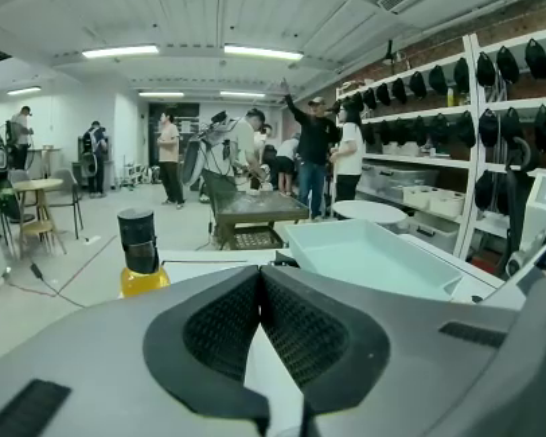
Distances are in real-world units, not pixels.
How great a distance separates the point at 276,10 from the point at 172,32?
1.784 metres

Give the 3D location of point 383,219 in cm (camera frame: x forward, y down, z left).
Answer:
(128.7, 3.2, -73.2)

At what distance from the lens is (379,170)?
2185 millimetres

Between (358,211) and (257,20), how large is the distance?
3062 mm

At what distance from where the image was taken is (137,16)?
1.590m

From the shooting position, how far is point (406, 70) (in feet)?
5.677

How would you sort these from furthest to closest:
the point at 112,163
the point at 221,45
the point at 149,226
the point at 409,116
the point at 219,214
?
the point at 112,163 > the point at 221,45 > the point at 409,116 > the point at 219,214 > the point at 149,226

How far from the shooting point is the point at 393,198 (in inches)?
81.84

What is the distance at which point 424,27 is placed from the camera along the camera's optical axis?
1567 mm

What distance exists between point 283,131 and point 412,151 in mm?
4057

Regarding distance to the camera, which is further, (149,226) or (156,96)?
(156,96)

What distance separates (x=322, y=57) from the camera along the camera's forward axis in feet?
11.060

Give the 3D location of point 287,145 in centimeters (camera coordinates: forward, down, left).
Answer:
(383.6, -142.7, -29.5)

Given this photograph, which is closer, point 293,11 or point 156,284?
point 156,284

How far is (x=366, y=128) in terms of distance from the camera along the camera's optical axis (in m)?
2.284

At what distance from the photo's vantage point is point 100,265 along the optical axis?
169.9 centimetres

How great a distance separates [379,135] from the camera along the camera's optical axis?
2.125 meters

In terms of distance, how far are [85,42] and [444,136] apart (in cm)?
531.7

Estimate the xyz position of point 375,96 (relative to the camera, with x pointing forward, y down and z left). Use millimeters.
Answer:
(2057, -1433, -1306)

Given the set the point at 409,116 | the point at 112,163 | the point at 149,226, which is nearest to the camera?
the point at 149,226

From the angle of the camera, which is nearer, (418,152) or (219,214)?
(219,214)

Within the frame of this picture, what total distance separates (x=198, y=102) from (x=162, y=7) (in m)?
3.227

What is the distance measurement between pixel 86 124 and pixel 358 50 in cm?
641.4
